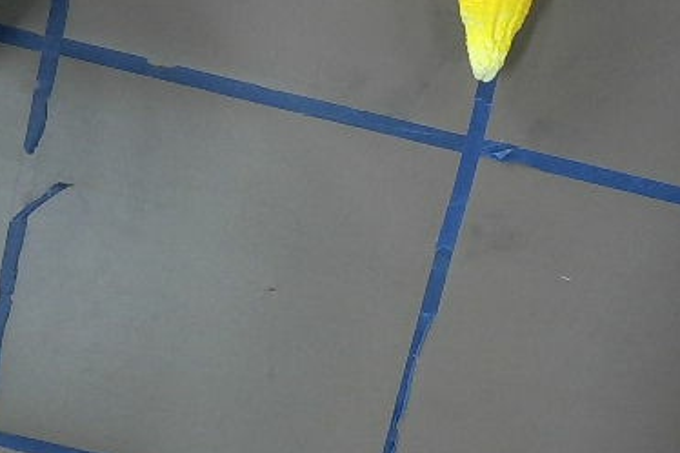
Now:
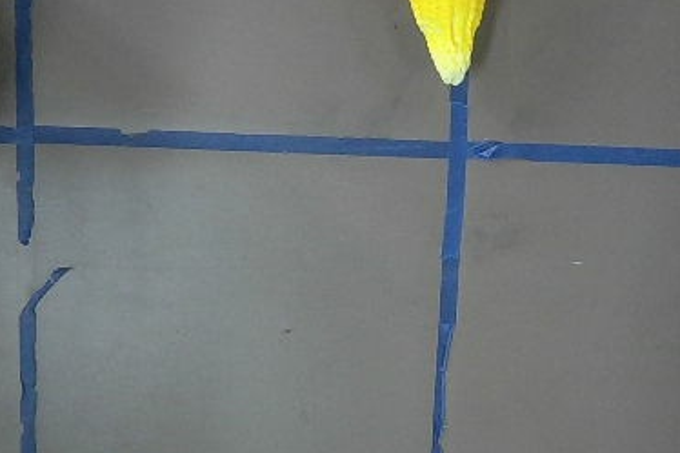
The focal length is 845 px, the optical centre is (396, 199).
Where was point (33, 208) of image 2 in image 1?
[45, 119]
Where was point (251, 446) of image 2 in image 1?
[213, 394]
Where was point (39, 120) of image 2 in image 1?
[68, 33]
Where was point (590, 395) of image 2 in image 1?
[551, 408]
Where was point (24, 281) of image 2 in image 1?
[22, 189]
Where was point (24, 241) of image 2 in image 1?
[30, 149]
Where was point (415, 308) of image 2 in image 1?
[400, 291]
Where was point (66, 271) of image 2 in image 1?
[65, 188]
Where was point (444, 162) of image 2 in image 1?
[457, 155]
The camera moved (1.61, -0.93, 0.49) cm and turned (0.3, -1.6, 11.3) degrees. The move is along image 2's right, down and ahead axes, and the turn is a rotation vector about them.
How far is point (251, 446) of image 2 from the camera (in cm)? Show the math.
Match in image 1: (213, 394)
Lens distortion: small
Without the rotation = (213, 394) rotated by (-0.3, 1.6, -11.3) degrees = (279, 427)
Shift in x = 279 - 251 = 28 px
Pixels from centre = 279 - 396 = -117 px
Depth = (focal length * move right - pixels from centre * move ahead) / shift = (845 * 1.61 - (-117) * 0.49) / 28 = (1360.45 - (-57.33)) / 28 = 1417.78 / 28 = 50.6 cm
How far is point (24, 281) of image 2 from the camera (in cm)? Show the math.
Match in image 1: (22, 189)
Lens distortion: small
Without the rotation = (22, 189) rotated by (-0.3, 1.6, -11.3) degrees = (55, 264)
Shift in x = 55 - 24 = 31 px
Pixels from centre = 55 - 396 = -341 px
Depth = (focal length * move right - pixels from centre * move ahead) / shift = (845 * 1.61 - (-341) * 0.49) / 31 = (1360.45 - (-167.09)) / 31 = 1527.54 / 31 = 49.3 cm
